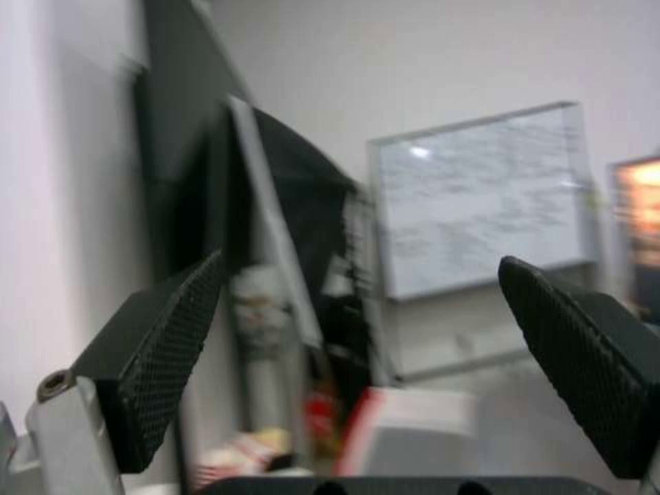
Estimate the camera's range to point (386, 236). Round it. 2.5 meters
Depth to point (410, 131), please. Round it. 2.5 meters
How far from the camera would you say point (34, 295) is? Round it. 0.7 meters
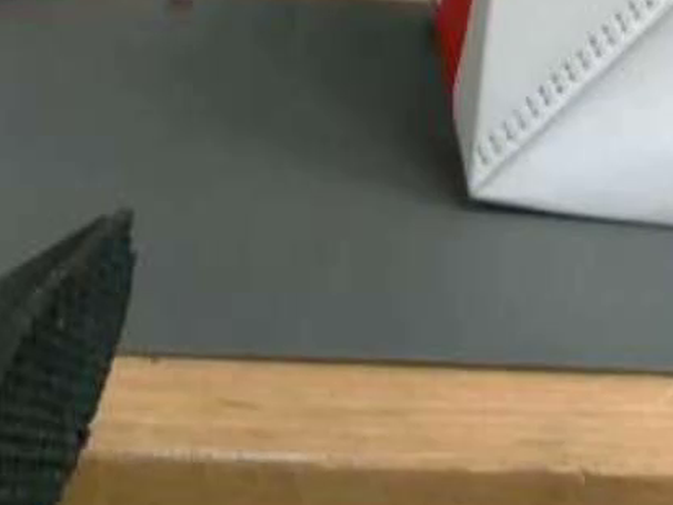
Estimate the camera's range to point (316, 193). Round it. 0.3 meters
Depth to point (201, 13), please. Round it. 0.5 meters
